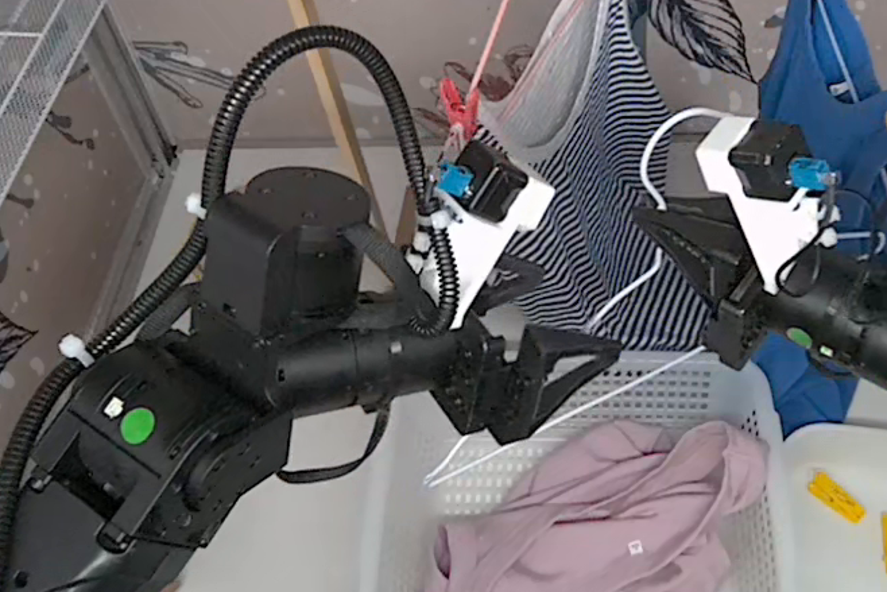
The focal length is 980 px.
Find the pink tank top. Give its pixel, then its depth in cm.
(630, 517), 86.1 cm
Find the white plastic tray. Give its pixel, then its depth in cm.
(874, 519), 91.8 cm
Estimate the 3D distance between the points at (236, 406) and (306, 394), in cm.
5.4
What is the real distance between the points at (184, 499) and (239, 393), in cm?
5.7
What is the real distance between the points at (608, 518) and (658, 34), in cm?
59.5
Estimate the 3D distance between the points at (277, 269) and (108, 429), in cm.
9.7
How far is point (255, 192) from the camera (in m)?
0.45
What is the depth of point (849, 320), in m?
0.51
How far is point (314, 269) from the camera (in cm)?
44.1
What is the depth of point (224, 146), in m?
0.43
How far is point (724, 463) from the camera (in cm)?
83.0
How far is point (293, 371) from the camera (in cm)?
47.2
